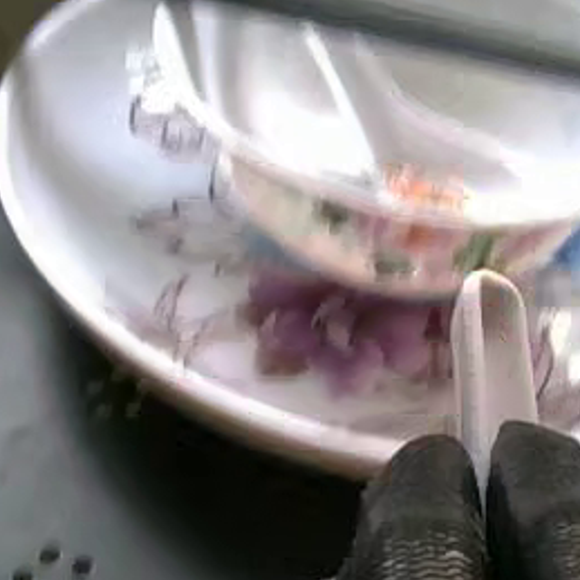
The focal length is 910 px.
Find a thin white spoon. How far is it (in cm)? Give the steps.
Pixel: (491, 339)
Edges: (456, 383), (532, 378)
Size in pixels = √((532 - 456)² + (383 - 378)²) = 76 px
True size ≈ 1.1 cm
Depth = focal length · true size / size in pixels = 910 · 1.1 / 76 = 13.2 cm
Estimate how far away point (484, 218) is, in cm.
19.4
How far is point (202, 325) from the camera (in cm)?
22.1
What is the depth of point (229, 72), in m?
0.25
